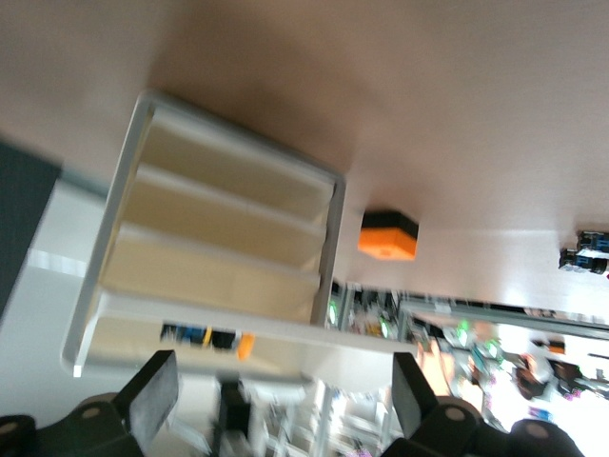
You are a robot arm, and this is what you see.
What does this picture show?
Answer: An upside-down view from a robot's gripper of a small shelved unit with an open door and an orange and black block on a table, with a blurry, busy room behind.
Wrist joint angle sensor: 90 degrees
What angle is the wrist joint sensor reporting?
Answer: 90 degrees
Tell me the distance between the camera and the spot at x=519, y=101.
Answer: 30.2cm.
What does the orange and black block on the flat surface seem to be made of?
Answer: Possibly plastic or foam
